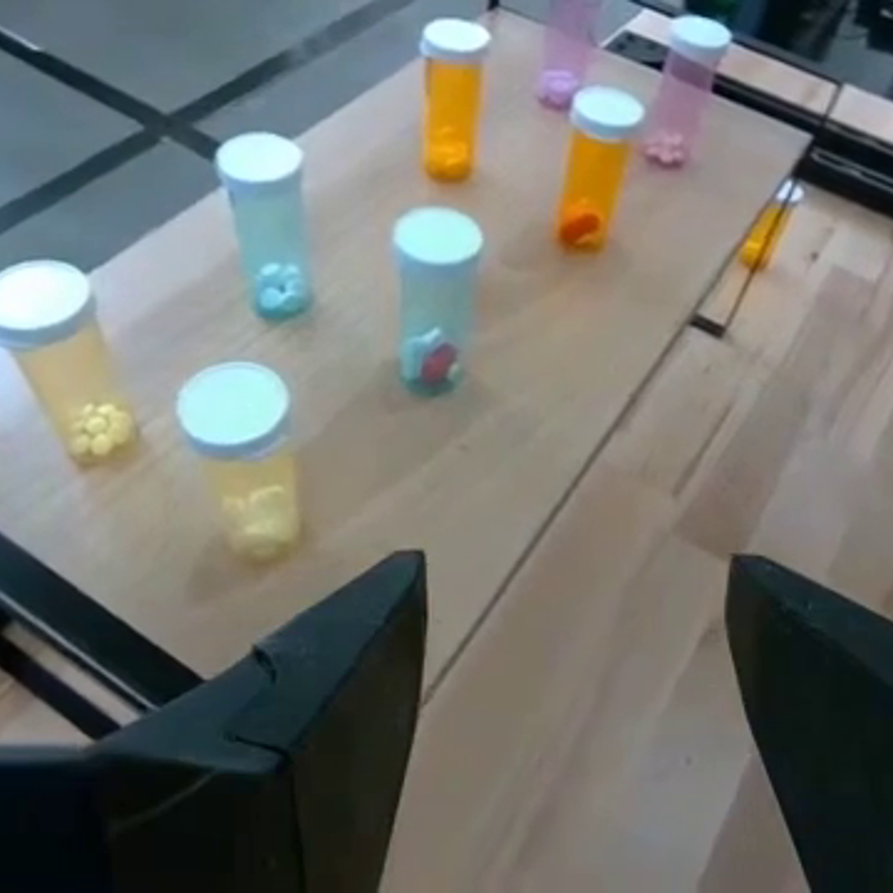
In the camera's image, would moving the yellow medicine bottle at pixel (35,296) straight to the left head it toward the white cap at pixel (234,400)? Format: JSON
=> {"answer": "no"}
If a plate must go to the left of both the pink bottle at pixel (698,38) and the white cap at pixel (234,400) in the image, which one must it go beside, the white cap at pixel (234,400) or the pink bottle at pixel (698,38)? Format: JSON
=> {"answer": "the white cap"}
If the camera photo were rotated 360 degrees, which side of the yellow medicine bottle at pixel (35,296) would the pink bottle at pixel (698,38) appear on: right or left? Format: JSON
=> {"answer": "right"}
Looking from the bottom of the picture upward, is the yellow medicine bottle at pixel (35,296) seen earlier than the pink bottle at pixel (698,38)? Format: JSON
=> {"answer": "yes"}
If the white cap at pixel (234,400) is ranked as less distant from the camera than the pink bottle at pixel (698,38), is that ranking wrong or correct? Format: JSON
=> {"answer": "correct"}
